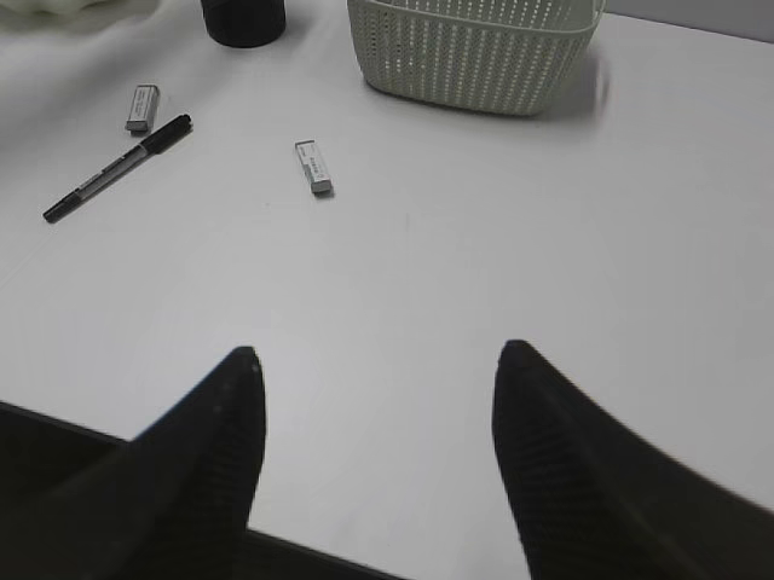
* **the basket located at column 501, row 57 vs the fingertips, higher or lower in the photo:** higher
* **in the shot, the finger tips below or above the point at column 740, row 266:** below
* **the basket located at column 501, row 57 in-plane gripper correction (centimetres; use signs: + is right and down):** 10.0, -3.0
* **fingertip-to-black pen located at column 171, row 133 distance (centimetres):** 42.0
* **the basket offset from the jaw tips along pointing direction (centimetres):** 39.1
